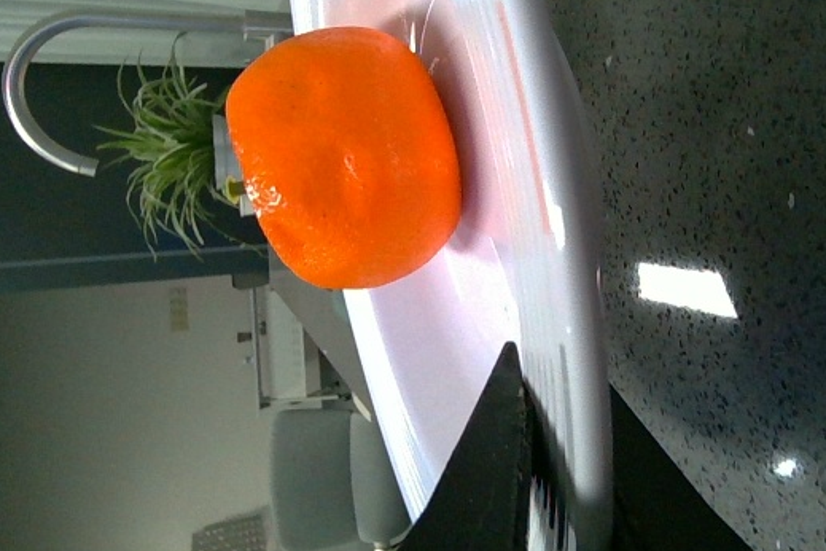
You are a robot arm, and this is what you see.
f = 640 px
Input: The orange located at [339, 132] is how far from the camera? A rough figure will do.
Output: That's 14 cm.
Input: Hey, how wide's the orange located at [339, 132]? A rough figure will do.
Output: 5 cm
